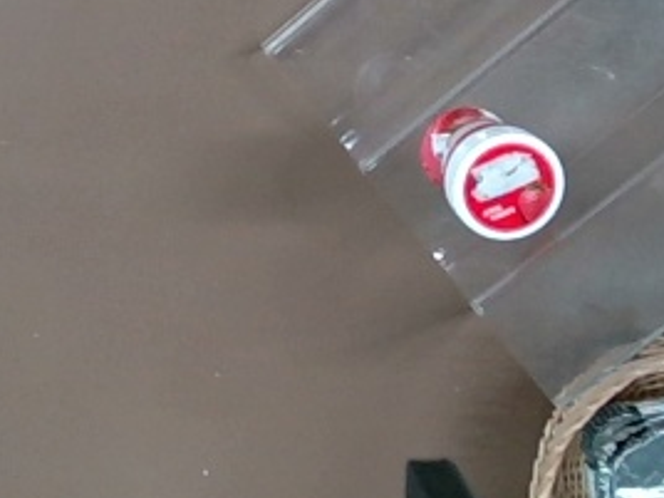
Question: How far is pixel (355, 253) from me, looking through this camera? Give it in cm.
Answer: approximately 65.2 cm

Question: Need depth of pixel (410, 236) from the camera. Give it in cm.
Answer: approximately 65.4 cm

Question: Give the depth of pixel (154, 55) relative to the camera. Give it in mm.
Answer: approximately 597 mm

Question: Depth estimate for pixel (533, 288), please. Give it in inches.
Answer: approximately 25.1 in

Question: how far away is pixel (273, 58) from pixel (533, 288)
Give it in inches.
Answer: approximately 8.4 in

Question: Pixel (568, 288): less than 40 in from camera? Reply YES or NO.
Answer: YES

